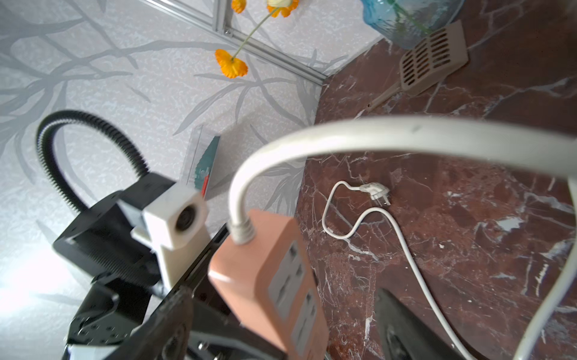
[request] Up or down relative to the camera picture to get the arm pointing at the beige slotted scoop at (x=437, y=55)?
[a] down
[b] up
[reply] b
[request] Is the gripper going to be short of the beige slotted scoop even after moving 50 cm in the direction it points?
[a] Yes
[b] No
[reply] b
[request] Which way should I jog the tool to line it up with the beige slotted scoop, left or right?
[a] right
[b] left
[reply] a
